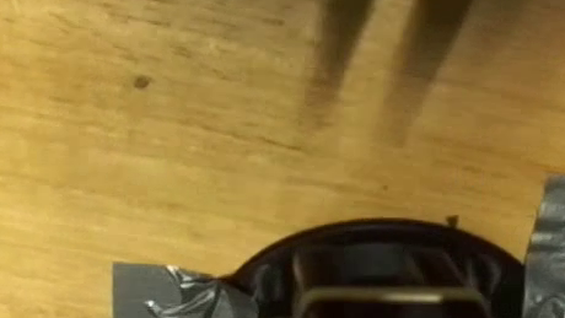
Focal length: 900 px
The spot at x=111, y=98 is 0 centimetres above the table.
